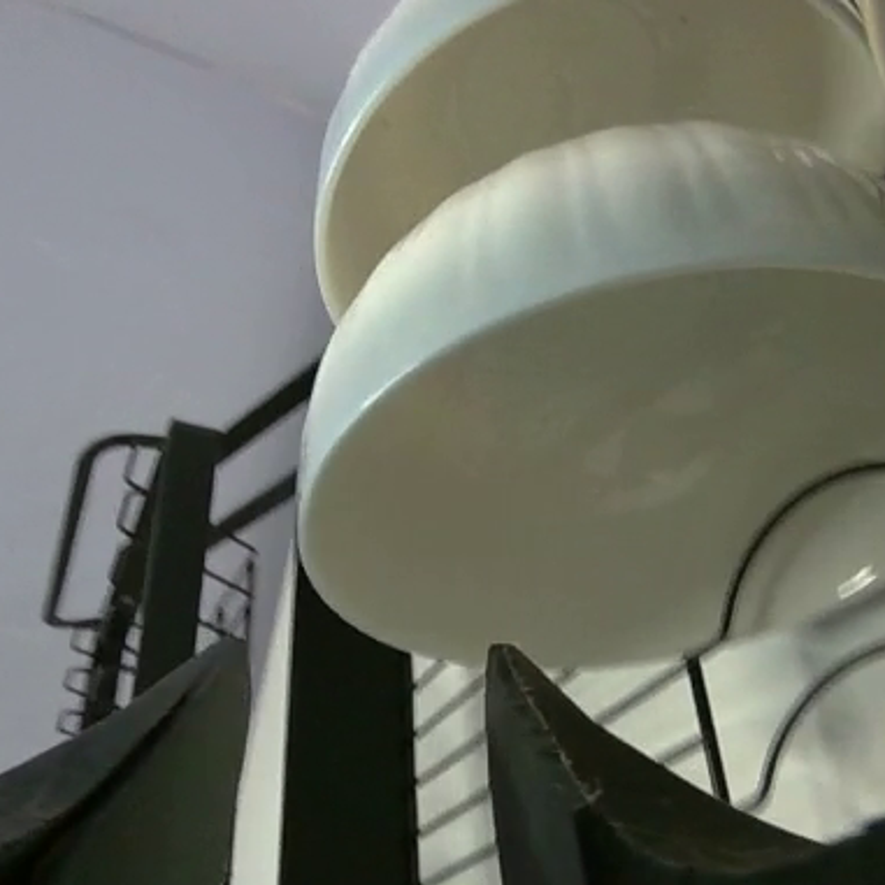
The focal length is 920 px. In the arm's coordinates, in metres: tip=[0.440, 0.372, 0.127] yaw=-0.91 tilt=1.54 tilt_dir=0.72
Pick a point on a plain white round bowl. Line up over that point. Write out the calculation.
Plain white round bowl: at (461, 87)
Where the gripper would land: (829, 762)
Gap right in the image ≈ 0.051 m, after correcting for the viewing angle (in raw pixels, the point is left of the landing spot)
Gap up in the image ≈ 0.091 m
Image right, in the arm's axes = (cos(yaw), sin(yaw)) = (cos(-0.91), sin(-0.91)) = (0.614, -0.790)
Image up, in the arm's axes = (-sin(yaw), cos(yaw)) = (0.790, 0.614)
Move = gap right * image right + gap up * image up = 0.051 * (0.614, -0.790) + 0.091 * (0.790, 0.614) = (0.103, 0.016) m
New position = tip + move = (0.440, 0.372) + (0.103, 0.016) = (0.543, 0.388) m
Length of the move = sqrt(0.103^2 + 0.016^2) = 0.104 m
Lined up to begin with (within 0.02 m)? 0.104 >= 0.02, so no
